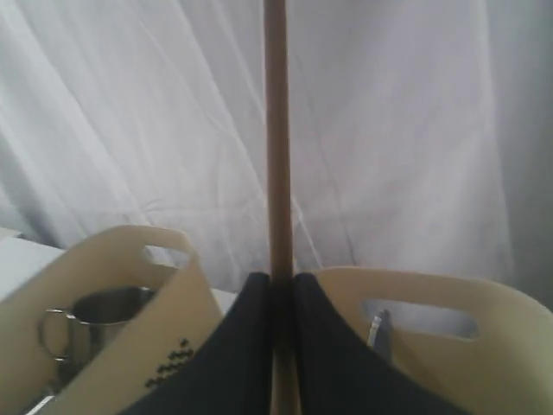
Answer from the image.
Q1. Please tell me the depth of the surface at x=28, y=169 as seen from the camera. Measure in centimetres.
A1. 80.8cm

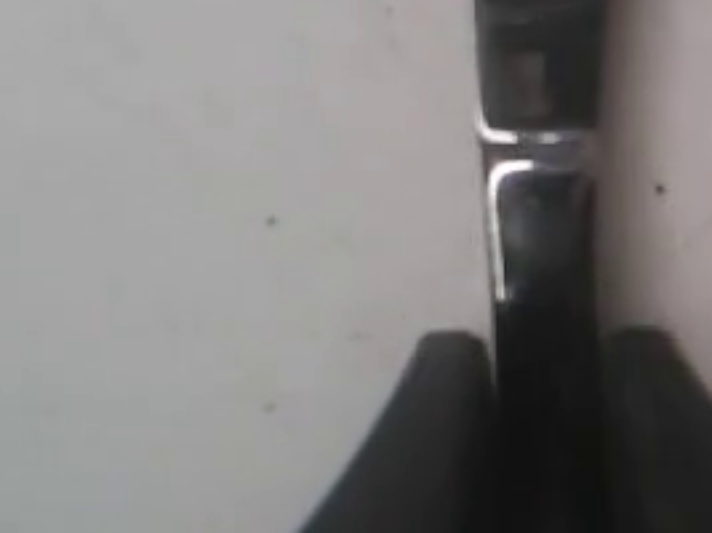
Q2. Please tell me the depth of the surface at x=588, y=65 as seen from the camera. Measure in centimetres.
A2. 12.3cm

